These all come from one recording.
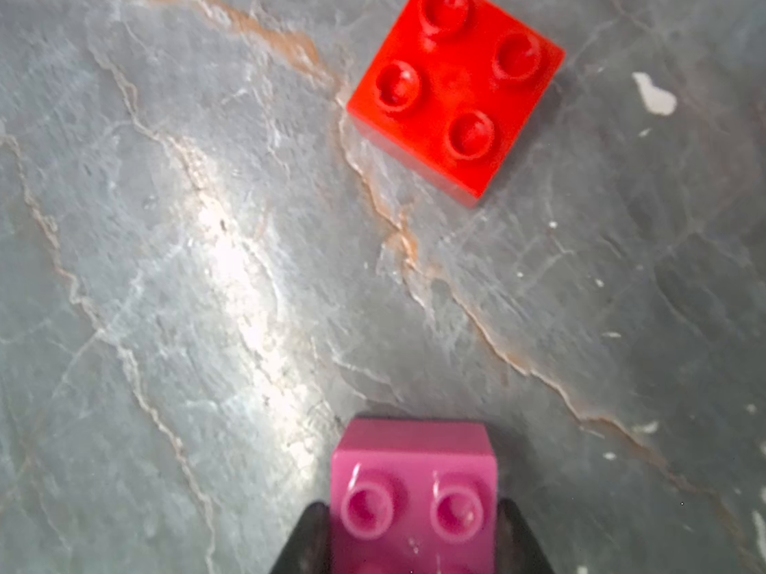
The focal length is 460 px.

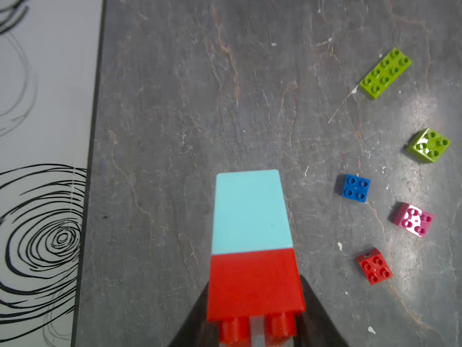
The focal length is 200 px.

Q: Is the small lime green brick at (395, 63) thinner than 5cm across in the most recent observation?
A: yes
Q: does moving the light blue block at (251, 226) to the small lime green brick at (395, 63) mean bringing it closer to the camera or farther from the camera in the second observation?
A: farther
